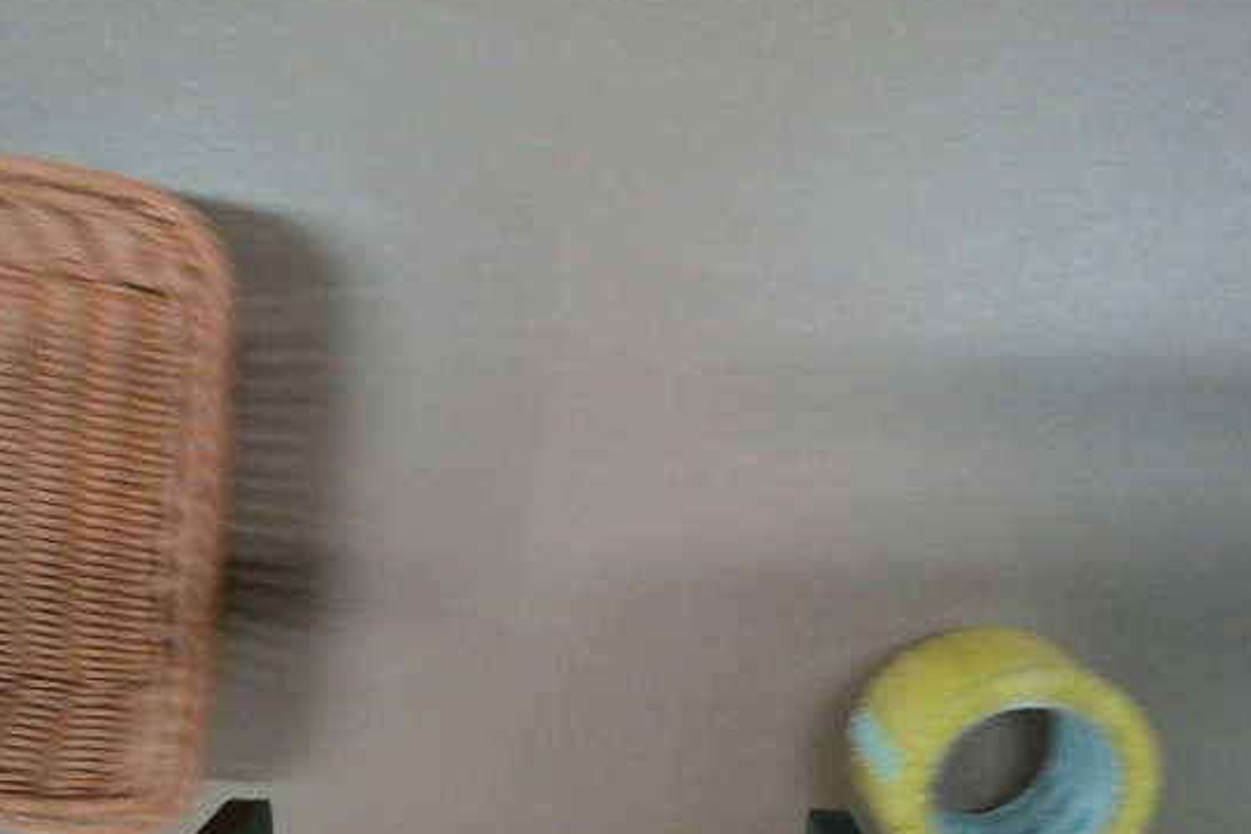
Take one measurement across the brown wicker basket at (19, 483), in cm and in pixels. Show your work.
Physical size ≈ 24.4 cm
Edge pixels: (39, 161), (39, 828)
Size in the image = 828 − 161 = 667 px
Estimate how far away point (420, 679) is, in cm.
39.9
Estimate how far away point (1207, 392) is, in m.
0.377
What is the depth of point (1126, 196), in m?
0.359
